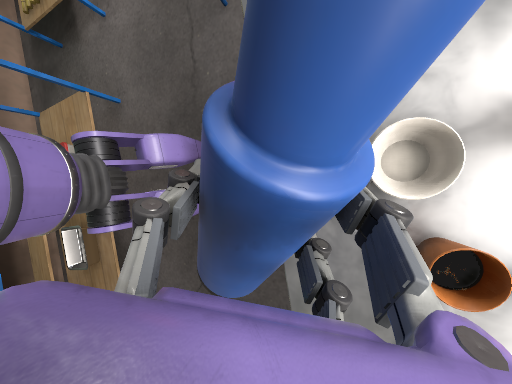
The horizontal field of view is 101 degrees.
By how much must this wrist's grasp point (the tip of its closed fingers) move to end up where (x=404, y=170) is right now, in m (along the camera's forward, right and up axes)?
(0.147, 0.204, 0.033)

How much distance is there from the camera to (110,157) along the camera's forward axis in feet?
1.885

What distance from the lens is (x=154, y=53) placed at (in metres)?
1.584

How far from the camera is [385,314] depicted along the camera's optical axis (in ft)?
0.193

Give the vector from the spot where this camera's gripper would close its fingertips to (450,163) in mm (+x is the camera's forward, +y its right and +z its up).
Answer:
(111, 235, 38)

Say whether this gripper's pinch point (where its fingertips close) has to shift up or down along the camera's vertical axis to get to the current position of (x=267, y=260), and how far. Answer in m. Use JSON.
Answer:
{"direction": "down", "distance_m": 0.035}

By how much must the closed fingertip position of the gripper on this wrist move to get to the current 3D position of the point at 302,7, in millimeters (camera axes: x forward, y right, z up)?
(-105, 7, 40)

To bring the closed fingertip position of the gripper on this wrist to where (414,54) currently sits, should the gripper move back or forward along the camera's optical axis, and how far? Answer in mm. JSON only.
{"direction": "back", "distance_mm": 102}

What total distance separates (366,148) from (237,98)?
0.190ft

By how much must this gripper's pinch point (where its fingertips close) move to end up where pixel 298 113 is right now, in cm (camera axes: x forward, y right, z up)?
(-9.0, 0.9, 2.4)

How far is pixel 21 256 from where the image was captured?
6.620 ft

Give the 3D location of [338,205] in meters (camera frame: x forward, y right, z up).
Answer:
(0.078, 0.030, -0.005)

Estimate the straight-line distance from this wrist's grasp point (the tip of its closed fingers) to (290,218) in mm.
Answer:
70

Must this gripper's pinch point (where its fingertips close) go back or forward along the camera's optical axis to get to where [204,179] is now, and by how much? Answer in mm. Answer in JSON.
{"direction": "back", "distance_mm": 53}

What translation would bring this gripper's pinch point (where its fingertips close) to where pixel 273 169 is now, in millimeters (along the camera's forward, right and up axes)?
(-78, 4, 11)

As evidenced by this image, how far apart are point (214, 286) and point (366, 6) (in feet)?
0.655

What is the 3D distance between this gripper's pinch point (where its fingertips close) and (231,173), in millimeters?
77

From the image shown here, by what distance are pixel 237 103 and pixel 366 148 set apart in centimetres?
5.7

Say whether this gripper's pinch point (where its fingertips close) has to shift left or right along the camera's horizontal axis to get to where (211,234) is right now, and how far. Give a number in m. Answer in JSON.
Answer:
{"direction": "left", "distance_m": 0.027}

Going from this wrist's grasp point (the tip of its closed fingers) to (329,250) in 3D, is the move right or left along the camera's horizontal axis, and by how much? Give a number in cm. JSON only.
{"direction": "right", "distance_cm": 4.7}
